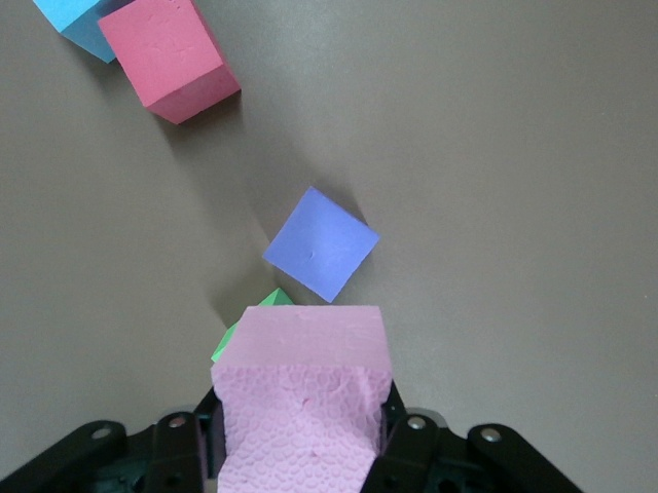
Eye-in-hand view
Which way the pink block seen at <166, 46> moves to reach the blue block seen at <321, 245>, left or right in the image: right.
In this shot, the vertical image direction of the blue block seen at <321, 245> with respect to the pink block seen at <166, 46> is down.
